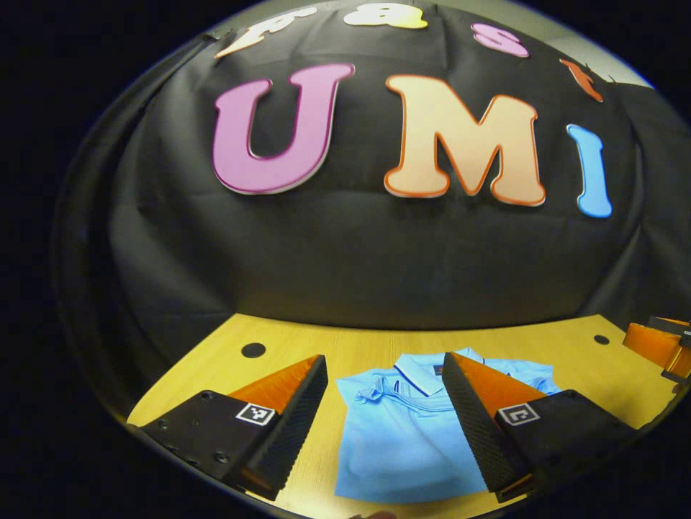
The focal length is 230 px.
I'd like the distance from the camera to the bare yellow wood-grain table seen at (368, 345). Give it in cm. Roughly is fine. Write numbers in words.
forty-one centimetres
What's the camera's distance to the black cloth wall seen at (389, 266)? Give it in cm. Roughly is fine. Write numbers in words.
forty centimetres
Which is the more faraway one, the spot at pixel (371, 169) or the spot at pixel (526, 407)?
the spot at pixel (371, 169)
